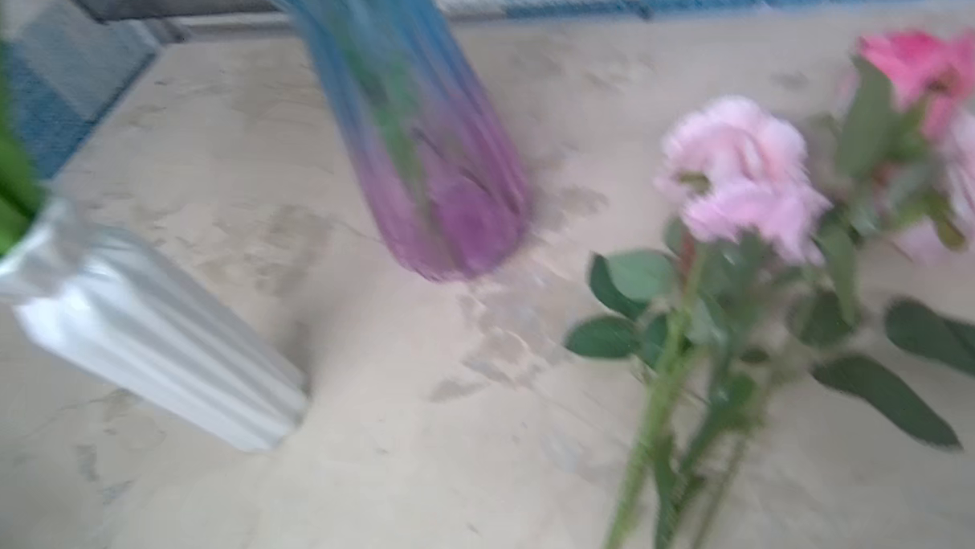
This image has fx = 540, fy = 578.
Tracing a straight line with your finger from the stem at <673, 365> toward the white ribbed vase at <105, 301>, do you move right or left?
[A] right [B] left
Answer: B
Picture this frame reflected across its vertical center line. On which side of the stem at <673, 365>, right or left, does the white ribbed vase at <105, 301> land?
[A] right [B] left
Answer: A
